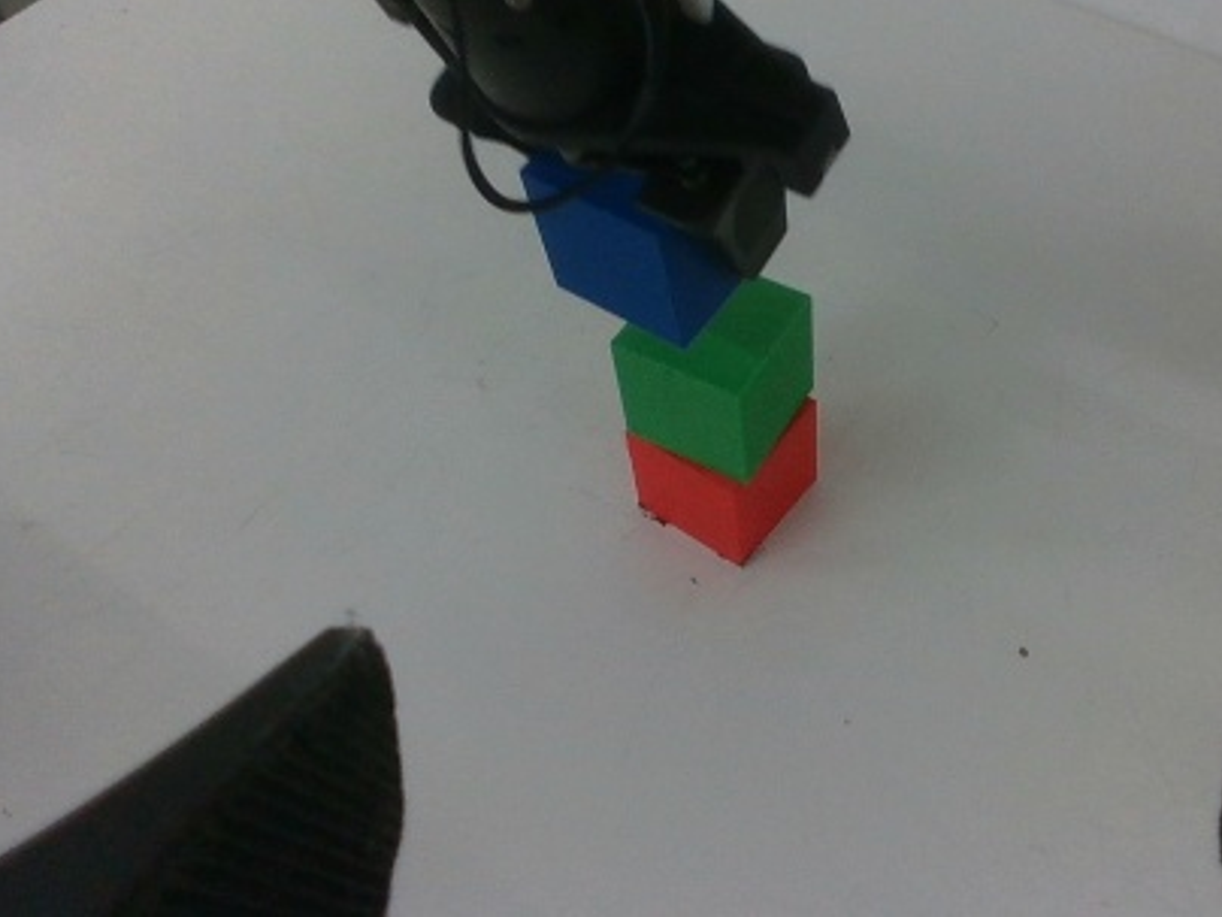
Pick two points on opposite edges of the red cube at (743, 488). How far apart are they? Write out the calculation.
True span: about 6.7 cm
Edges: (643, 507), (815, 475)
Apparent span = sqrt((815 - 643)^2 + (507 - 475)^2) = 175 px
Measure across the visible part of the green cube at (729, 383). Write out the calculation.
True span: about 6.6 cm
Edges: (626, 404), (812, 367)
Apparent span = sqrt((812 - 626)^2 + (404 - 367)^2) = 190 px
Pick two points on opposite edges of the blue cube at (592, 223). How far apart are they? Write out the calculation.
True span: about 6.9 cm
Edges: (530, 161), (697, 328)
Apparent span = sqrt((697 - 530)^2 + (328 - 161)^2) = 236 px
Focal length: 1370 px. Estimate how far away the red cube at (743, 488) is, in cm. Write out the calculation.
Distance = focal length * true span / apparent span = 1370 * 6.7 / 175 = 52.5 cm
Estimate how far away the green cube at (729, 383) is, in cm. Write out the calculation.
Distance = focal length * true span / apparent span = 1370 * 6.6 / 190 = 47.6 cm
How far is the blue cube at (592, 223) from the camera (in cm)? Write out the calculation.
Distance = focal length * true span / apparent span = 1370 * 6.9 / 236 = 40.1 cm
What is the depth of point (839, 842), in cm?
45.2
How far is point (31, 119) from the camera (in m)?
0.69
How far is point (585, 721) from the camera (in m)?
0.48
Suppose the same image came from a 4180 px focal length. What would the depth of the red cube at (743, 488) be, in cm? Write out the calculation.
Distance = focal length * true span / apparent span = 4180 * 6.7 / 175 = 160.0 cm
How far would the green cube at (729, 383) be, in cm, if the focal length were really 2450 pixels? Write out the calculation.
Distance = focal length * true span / apparent span = 2450 * 6.6 / 190 = 85.1 cm
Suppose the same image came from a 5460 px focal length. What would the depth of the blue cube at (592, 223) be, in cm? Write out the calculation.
Distance = focal length * true span / apparent span = 5460 * 6.9 / 236 = 159.6 cm
